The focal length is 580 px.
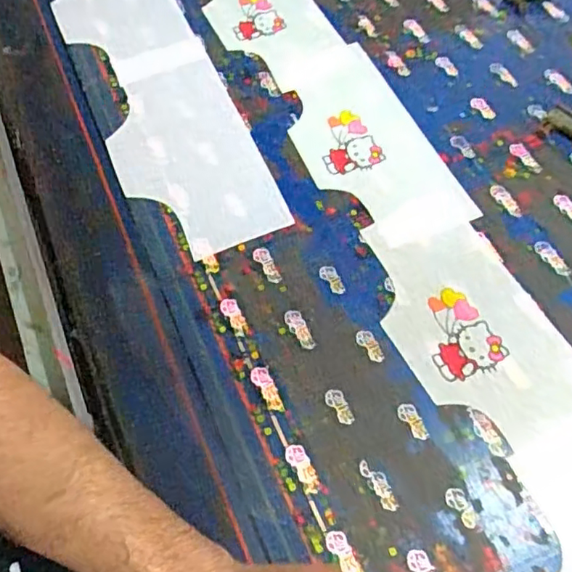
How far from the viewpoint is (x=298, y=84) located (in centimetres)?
70.4

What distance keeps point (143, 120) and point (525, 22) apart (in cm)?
50.1

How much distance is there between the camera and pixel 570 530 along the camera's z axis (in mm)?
452

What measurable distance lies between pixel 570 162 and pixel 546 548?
39.9 centimetres

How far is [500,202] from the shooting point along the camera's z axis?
60.6 centimetres

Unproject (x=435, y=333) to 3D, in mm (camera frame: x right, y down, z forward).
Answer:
(138, 44, 535)

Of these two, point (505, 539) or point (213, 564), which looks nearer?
point (213, 564)

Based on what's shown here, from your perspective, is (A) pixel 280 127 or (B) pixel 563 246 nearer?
(B) pixel 563 246

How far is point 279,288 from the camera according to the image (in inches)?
22.28

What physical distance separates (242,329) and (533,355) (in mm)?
263

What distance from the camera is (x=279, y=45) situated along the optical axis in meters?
0.747

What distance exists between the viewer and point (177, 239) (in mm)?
604

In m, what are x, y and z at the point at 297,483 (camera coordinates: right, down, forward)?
(0.009, 0.163, 0.478)

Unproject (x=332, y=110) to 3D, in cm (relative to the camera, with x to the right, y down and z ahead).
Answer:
(5.4, -20.4, 67.4)

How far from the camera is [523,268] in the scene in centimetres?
57.0

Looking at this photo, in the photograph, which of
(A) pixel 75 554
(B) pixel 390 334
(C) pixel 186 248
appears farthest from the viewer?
(C) pixel 186 248

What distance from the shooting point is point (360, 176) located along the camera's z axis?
0.633 meters

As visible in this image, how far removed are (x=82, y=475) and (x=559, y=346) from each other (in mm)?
411

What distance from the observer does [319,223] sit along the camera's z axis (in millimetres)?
601

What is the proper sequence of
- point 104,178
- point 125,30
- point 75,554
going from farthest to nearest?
point 125,30
point 104,178
point 75,554

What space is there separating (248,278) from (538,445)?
0.298m

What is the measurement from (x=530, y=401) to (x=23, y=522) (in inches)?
15.70

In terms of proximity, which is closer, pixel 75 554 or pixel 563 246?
pixel 75 554
